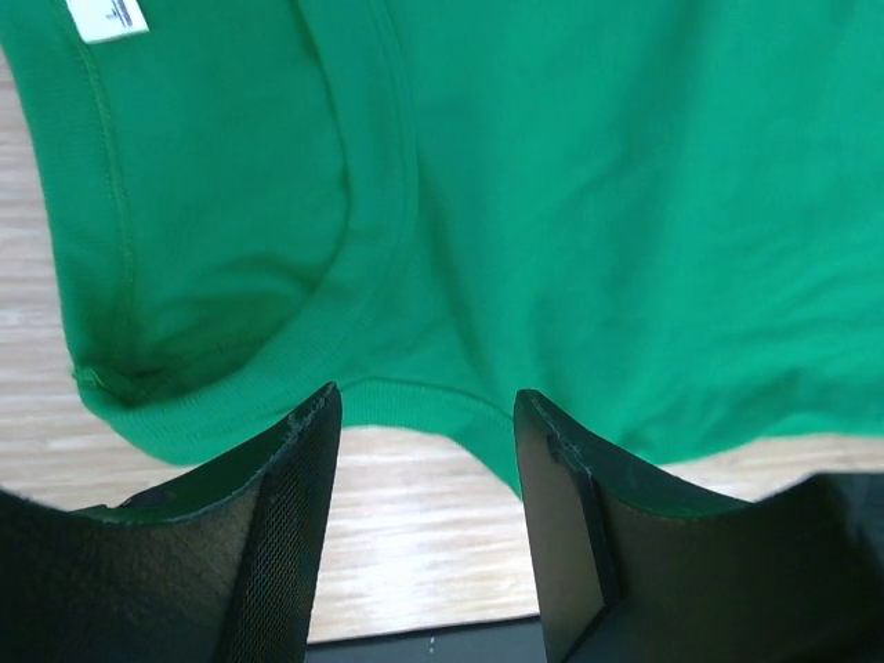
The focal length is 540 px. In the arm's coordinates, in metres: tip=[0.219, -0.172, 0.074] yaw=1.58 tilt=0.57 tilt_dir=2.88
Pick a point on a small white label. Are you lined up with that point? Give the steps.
Small white label: pixel (102, 20)
Spot straight below the gripper: (404, 329)
Error right in the picture ≈ -0.088 m
Error up in the picture ≈ 0.101 m
Picture right, in the arm's axes = (cos(yaw), sin(yaw)) = (cos(1.58), sin(1.58)) = (-0.009, 1.000)
Picture up, in the arm's axes = (-sin(yaw), cos(yaw)) = (-1.000, -0.009)
Move = error right × picture right + error up × picture up = -0.088 × (-0.009, 1.000) + 0.101 × (-1.000, -0.009) = (-0.100, -0.089) m
New position = tip + move = (0.219, -0.172) + (-0.100, -0.089) = (0.119, -0.261) m
Length of the move = √((-0.100)² + (-0.089)²) = 0.134 m
Lined up (within 0.02 m)? 0.134 ≥ 0.02, so no
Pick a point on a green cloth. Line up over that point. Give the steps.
Green cloth: pixel (609, 206)
Spot straight below the gripper: (404, 329)
Error right in the picture ≈ 0.077 m
Error up in the picture ≈ 0.045 m
Picture right, in the arm's axes = (cos(yaw), sin(yaw)) = (cos(1.58), sin(1.58)) = (-0.009, 1.000)
Picture up, in the arm's axes = (-sin(yaw), cos(yaw)) = (-1.000, -0.009)
Move = error right × picture right + error up × picture up = 0.077 × (-0.009, 1.000) + 0.045 × (-1.000, -0.009) = (-0.046, 0.077) m
New position = tip + move = (0.219, -0.172) + (-0.046, 0.077) = (0.173, -0.095) m
Length of the move = √((-0.046)² + 0.077²) = 0.090 m
Lined up to begin with (within 0.02 m)? 0.090 ≥ 0.02, so no
